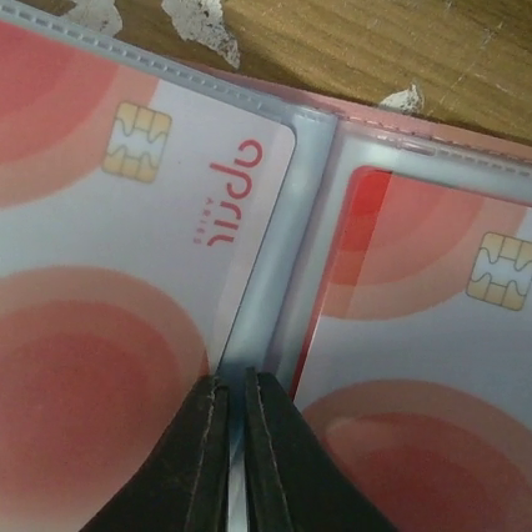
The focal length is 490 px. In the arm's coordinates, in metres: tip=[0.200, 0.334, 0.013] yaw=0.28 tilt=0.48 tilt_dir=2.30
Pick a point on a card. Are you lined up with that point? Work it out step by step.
Card: at (463, 381)
Spot straight below the gripper: (236, 402)
Offset right in the picture ≈ 0.041 m
Offset up in the picture ≈ 0.007 m
Picture right, in the arm's axes = (cos(yaw), sin(yaw)) = (cos(0.28), sin(0.28)) = (0.961, 0.276)
Picture up, in the arm's axes = (-sin(yaw), cos(yaw)) = (-0.276, 0.961)
Move = offset right × picture right + offset up × picture up = 0.041 × (0.961, 0.276) + 0.007 × (-0.276, 0.961) = (0.037, 0.018) m
Goal = tip + move = (0.200, 0.334) + (0.037, 0.018) = (0.237, 0.352) m
Length of the move = √(0.037² + 0.018²) = 0.041 m
Lined up (within 0.02 m)? 0.041 ≥ 0.02, so no
